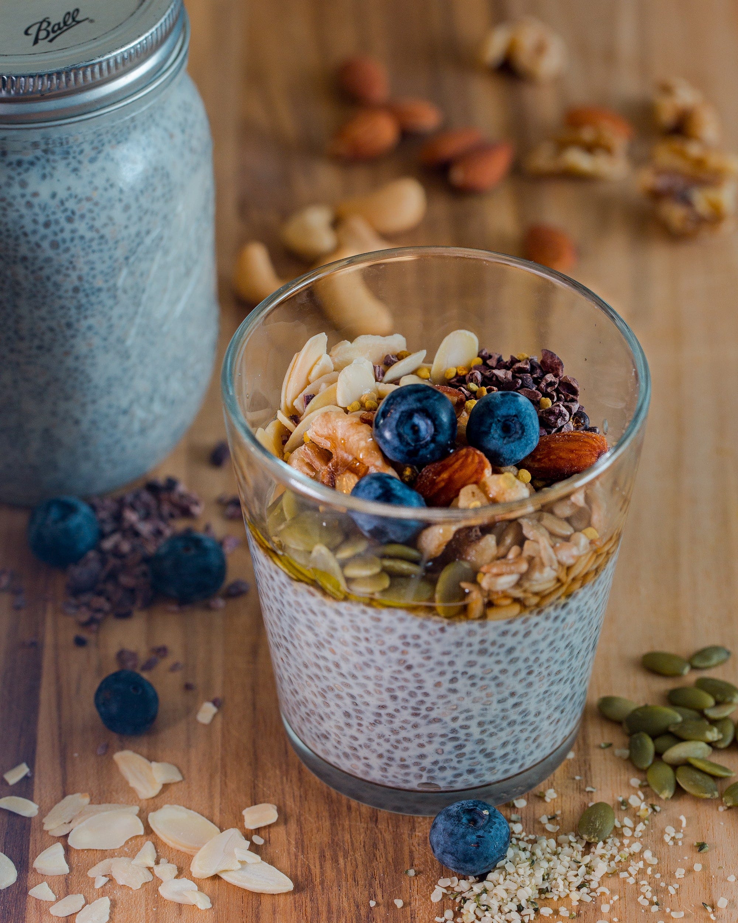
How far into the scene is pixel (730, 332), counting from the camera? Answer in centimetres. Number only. 47.1
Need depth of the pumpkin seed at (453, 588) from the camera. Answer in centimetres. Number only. 30.3
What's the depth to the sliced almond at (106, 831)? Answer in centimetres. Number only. 34.7
